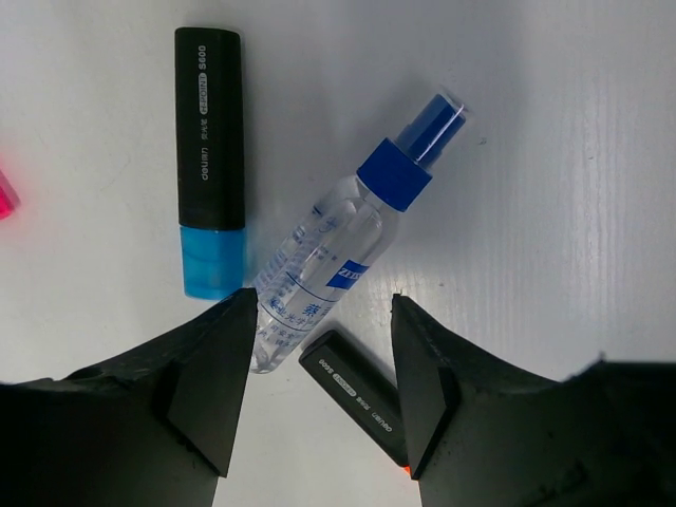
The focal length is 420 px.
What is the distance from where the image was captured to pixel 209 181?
0.517 feet

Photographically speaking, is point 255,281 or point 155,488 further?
point 255,281

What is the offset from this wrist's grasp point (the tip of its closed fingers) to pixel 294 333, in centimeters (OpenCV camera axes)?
(-1.1, 1.4, 1.7)

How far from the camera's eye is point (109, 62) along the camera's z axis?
0.531ft

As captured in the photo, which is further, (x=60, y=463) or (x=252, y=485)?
(x=252, y=485)

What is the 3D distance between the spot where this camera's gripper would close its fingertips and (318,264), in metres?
0.01

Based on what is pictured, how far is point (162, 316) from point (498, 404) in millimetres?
185

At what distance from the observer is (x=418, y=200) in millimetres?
164

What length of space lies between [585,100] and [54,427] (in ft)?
0.56

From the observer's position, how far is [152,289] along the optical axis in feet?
0.65

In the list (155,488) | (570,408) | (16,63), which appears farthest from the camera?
(16,63)

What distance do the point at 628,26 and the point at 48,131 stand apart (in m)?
0.22

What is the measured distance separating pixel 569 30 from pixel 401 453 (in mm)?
182

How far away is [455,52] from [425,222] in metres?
0.06

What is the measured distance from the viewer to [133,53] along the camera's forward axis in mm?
159

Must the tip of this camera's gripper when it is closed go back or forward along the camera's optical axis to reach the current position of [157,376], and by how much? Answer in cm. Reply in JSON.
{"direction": "back", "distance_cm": 7.6}

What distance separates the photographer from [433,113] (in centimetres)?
13.5

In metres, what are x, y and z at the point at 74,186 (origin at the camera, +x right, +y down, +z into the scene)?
(-0.118, -0.032, 0.183)

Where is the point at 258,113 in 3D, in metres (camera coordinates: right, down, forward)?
(-0.031, -0.056, 0.161)

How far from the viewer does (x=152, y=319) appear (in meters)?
0.20

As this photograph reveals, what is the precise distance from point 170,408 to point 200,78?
0.385 feet

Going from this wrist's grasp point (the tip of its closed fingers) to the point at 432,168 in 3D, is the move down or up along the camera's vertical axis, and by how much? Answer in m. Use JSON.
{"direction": "up", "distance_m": 0.051}

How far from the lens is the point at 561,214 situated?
15.9cm

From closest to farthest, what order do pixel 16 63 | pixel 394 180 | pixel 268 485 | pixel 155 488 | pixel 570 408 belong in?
1. pixel 570 408
2. pixel 155 488
3. pixel 394 180
4. pixel 16 63
5. pixel 268 485

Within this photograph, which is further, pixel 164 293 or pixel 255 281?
pixel 164 293

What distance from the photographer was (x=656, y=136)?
0.14 metres

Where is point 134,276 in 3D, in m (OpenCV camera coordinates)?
(-0.096, 0.009, 0.196)
